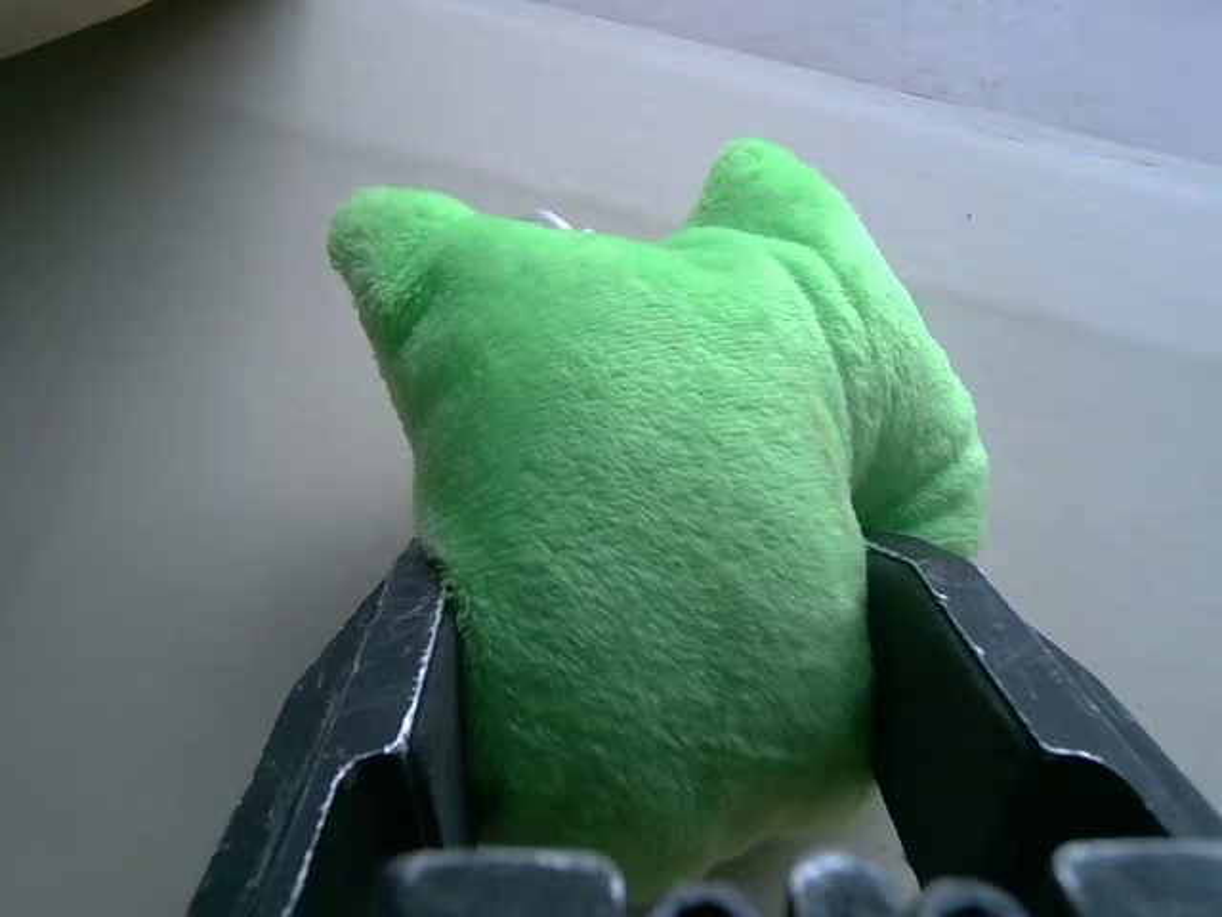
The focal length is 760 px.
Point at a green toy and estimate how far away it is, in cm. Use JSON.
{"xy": [659, 497], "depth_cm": 7.0}
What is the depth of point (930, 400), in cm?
9.0
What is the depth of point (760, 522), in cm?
7.1
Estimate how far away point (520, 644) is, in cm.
6.7
